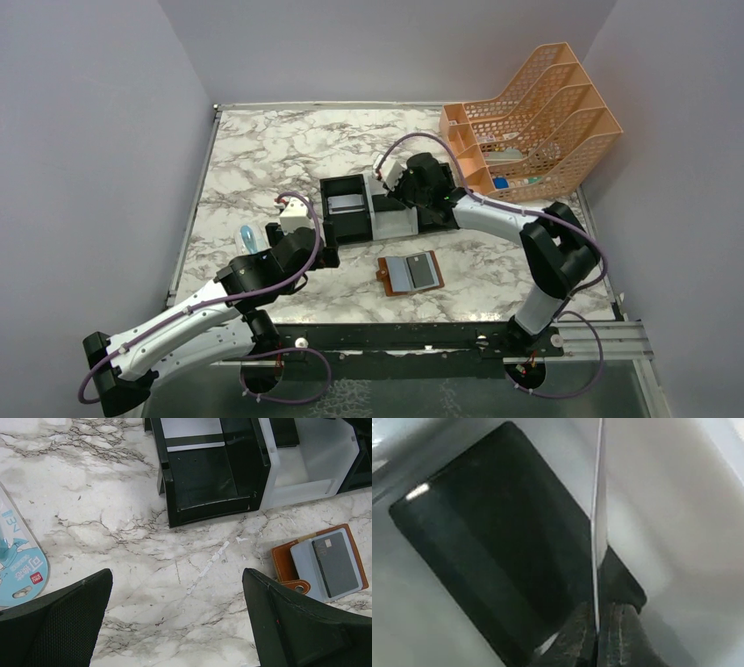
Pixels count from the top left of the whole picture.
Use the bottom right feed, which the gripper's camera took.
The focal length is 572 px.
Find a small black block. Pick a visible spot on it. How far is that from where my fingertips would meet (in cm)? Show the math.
Where the fingertips would meet: at (605, 613), depth ≈ 14.9 cm
Small black block: at (497, 539), depth ≈ 21.2 cm
Ahead = object depth - fingertip depth = 21.2 - 14.9 = 6.3 cm
Right of the fingertips ≈ -4.3 cm
Down from the fingertips ≈ -2.0 cm
Straight-line distance = sqrt(ahead^2 + right^2 + down^2) = sqrt(6.3^2 + (-4.3)^2 + (-2.0)^2) = 7.9 cm
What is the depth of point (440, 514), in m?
0.205
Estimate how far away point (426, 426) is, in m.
0.138
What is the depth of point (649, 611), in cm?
23.2
